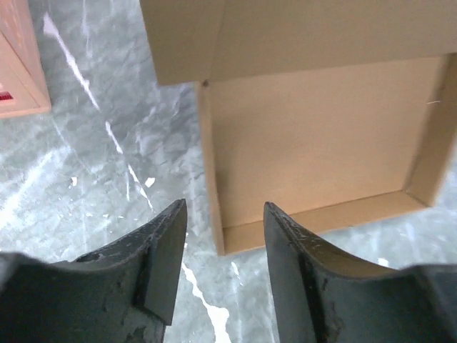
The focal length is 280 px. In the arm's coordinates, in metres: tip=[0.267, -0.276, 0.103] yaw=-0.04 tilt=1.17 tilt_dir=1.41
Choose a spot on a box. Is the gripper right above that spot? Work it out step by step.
Box: at (327, 96)
Spot straight below the gripper: (198, 226)
Gap right in the picture ≈ 0.078 m
Gap up in the picture ≈ 0.089 m
Picture right, in the arm's axes = (cos(yaw), sin(yaw)) = (cos(-0.04), sin(-0.04)) = (0.999, -0.040)
Picture up, in the arm's axes = (-sin(yaw), cos(yaw)) = (0.040, 0.999)
Move = gap right * picture right + gap up * picture up = 0.078 * (0.999, -0.040) + 0.089 * (0.040, 0.999) = (0.081, 0.086) m
Target = tip + move = (0.267, -0.276) + (0.081, 0.086) = (0.348, -0.190) m
Length of the move = sqrt(0.081^2 + 0.086^2) = 0.118 m
Lined up (within 0.02 m)? 0.118 >= 0.02, so no
